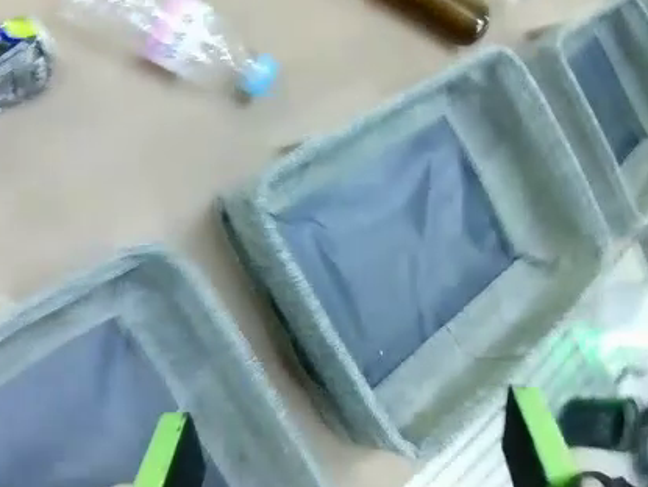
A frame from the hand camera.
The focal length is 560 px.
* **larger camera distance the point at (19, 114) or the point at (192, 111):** point at (192, 111)
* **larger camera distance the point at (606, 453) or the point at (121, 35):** point at (606, 453)
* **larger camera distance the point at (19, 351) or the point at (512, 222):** point at (512, 222)
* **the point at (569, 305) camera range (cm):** 46
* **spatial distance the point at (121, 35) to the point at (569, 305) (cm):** 43
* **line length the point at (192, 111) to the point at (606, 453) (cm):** 81
